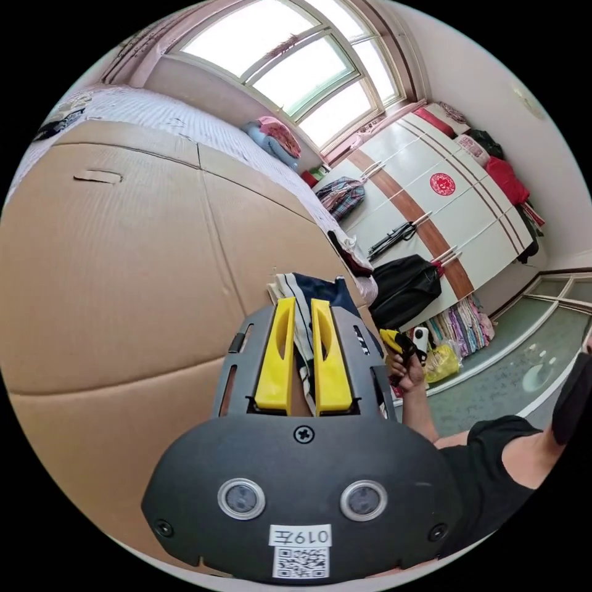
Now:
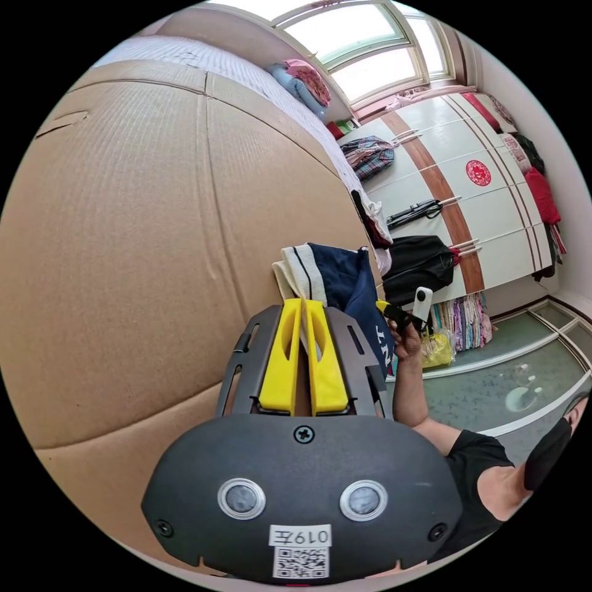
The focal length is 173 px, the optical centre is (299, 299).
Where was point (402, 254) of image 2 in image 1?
[389, 279]
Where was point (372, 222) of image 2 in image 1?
[349, 255]
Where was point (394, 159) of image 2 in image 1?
[365, 194]
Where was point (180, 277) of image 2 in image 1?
[204, 292]
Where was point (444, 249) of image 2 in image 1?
[427, 264]
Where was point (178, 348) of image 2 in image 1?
[203, 333]
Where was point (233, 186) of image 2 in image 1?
[231, 238]
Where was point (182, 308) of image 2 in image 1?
[206, 309]
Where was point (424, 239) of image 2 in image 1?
[406, 260]
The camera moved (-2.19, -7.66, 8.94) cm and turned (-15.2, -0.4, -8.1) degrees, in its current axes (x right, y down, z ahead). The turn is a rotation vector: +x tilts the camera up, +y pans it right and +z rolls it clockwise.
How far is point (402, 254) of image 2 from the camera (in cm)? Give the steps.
Same point in image 1: (389, 279)
Lens distortion: too large to triangulate
Depth ≈ 189.5 cm
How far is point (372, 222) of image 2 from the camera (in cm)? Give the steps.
Same point in image 1: (349, 255)
Lens distortion: too large to triangulate
Depth ≈ 91.9 cm
